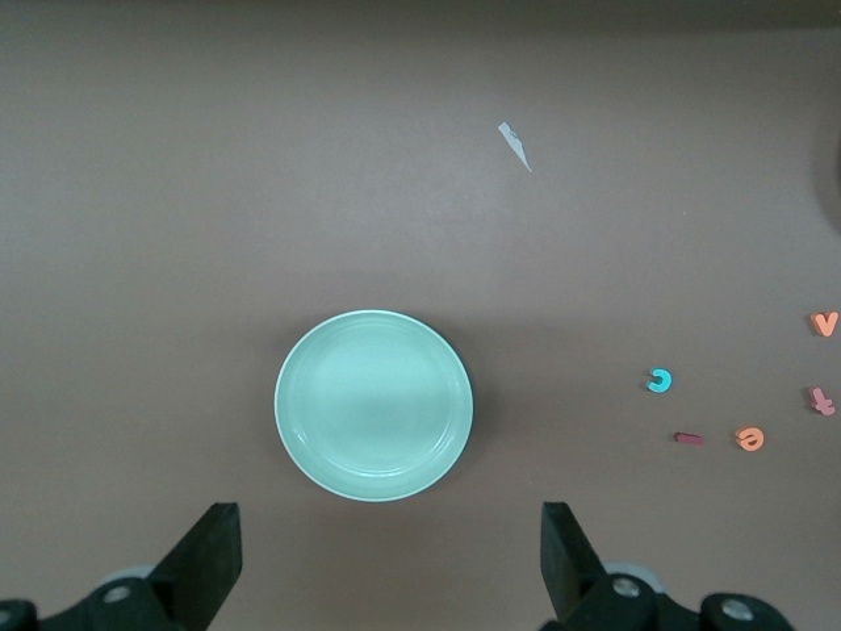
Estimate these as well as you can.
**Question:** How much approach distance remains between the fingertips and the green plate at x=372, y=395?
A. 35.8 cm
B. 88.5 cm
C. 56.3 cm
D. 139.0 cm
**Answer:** A

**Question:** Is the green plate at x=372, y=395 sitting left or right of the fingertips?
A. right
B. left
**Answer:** B

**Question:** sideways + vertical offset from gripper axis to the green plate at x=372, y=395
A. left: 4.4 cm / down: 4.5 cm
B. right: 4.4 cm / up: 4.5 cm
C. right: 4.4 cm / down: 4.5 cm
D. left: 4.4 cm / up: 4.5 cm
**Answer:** A

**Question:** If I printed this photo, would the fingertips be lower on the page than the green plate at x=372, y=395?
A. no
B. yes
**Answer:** B

